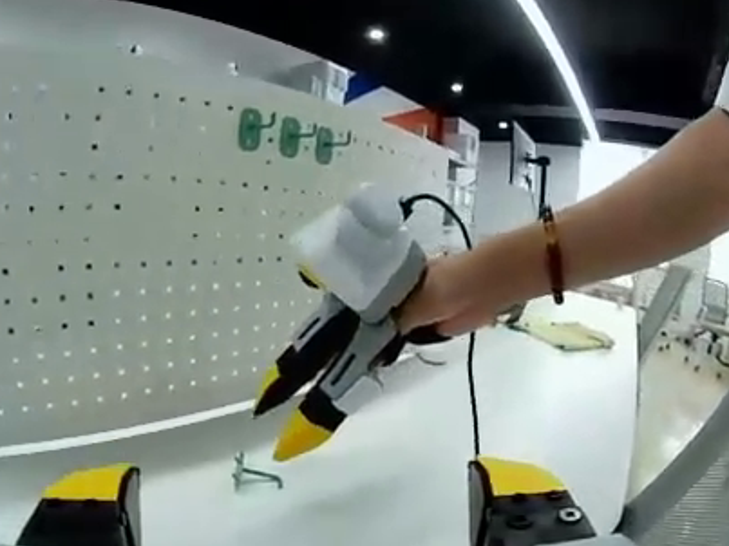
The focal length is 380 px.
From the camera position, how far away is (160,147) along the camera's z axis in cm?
29.1

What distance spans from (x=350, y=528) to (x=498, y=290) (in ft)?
0.704

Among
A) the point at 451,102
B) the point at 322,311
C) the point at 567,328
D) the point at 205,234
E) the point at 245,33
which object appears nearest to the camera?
the point at 322,311

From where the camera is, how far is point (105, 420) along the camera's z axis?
0.287 metres

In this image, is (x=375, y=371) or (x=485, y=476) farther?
(x=375, y=371)

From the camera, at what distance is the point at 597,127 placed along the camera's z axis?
4468 mm

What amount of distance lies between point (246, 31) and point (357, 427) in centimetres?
340.4

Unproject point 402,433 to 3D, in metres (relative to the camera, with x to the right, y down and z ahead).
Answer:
(0.049, 0.183, 0.415)

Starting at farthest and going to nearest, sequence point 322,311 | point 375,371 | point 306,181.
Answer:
1. point 306,181
2. point 322,311
3. point 375,371

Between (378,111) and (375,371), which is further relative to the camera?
(378,111)

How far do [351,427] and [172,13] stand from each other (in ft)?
10.431

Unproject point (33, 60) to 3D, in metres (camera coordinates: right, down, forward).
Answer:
(-0.253, -0.181, 0.183)

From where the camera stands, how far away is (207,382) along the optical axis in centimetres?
37.2

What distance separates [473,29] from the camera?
3.043 metres

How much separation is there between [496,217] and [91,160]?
5469mm

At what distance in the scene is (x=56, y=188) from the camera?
228mm

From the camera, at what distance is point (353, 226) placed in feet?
0.746

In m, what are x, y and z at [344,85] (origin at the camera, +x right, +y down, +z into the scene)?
(-0.120, -1.635, 3.065)

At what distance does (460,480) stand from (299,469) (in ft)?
0.526

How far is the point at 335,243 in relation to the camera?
0.235m

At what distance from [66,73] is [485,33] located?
389.0 centimetres

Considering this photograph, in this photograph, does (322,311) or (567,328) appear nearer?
(322,311)

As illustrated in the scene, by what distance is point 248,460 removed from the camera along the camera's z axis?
32.1 cm
